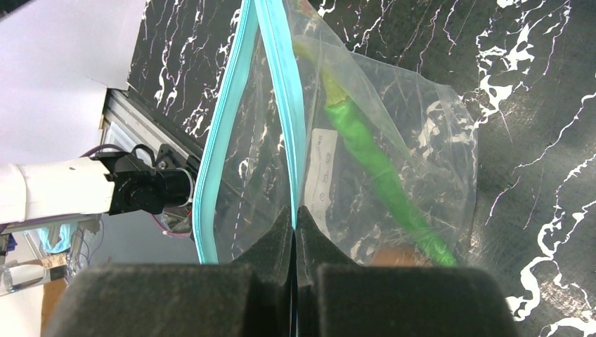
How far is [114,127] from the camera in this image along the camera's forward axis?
664mm

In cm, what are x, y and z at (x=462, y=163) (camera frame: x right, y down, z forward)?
(16.1, -0.8, 29.9)

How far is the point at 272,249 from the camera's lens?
0.295 ft

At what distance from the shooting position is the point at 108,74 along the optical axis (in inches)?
24.92

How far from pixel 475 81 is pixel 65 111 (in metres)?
0.721

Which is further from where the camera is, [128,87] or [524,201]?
[128,87]

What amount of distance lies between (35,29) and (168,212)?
0.381 meters

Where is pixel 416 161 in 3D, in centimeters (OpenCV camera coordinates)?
(12.4, -1.0, 32.1)

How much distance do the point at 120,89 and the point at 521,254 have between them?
73.9cm

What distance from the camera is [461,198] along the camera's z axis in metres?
0.300

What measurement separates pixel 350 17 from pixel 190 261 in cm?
46.3

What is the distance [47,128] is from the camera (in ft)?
1.985

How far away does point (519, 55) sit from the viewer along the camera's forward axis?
26.9 cm

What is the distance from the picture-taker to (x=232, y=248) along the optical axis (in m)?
0.478

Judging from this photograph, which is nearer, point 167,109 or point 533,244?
point 533,244

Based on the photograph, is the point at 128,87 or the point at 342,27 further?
the point at 128,87

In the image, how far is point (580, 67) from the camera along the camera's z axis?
0.248 meters

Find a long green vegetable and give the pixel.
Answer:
[380,176]
